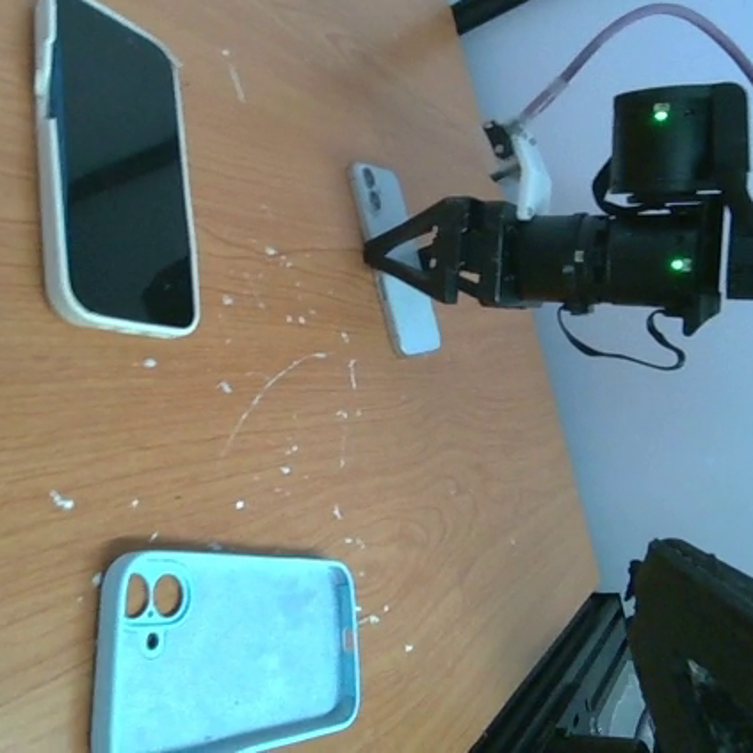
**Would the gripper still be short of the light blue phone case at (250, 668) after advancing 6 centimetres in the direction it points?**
yes

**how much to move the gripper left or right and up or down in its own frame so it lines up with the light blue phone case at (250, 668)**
left: 22 millimetres; down: 187 millimetres

